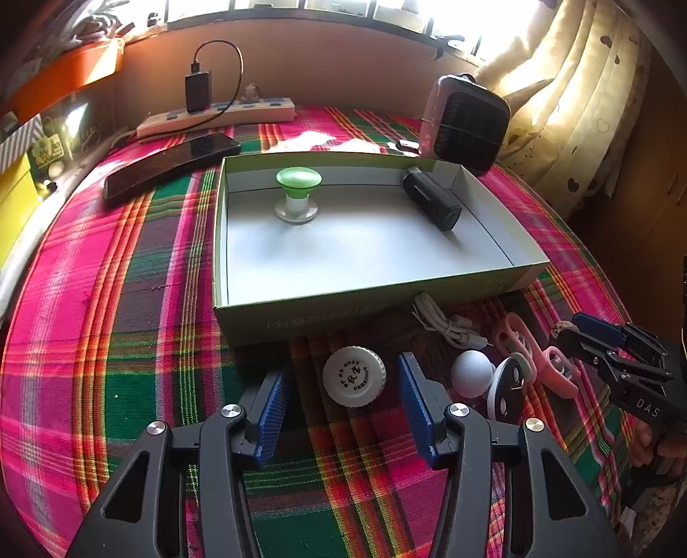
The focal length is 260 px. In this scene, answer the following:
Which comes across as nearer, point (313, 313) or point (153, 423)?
point (153, 423)

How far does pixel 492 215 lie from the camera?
0.221 m

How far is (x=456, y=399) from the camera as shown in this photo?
5.08 inches

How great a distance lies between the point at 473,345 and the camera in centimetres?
13.7

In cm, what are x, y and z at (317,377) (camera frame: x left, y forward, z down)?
(1.3, 12.6, 4.2)

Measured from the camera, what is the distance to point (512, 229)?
201 mm

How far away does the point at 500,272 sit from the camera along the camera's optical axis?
14.8cm

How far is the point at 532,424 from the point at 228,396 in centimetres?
12.7

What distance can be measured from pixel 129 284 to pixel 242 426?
0.134 meters

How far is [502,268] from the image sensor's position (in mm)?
145

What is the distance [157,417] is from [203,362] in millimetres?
39

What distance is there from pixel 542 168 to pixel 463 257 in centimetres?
67.7

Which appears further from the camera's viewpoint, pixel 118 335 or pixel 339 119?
pixel 339 119

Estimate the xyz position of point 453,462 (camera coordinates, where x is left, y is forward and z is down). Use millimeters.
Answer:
(-33, 63, 51)

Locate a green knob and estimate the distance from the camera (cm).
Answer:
(297, 193), 17.4 cm

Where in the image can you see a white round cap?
(354,377)

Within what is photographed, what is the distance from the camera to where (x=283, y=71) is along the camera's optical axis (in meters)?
0.374

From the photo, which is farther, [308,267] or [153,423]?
[308,267]

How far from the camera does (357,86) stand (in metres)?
0.431

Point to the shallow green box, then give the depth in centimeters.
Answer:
(326,316), 12.4 centimeters
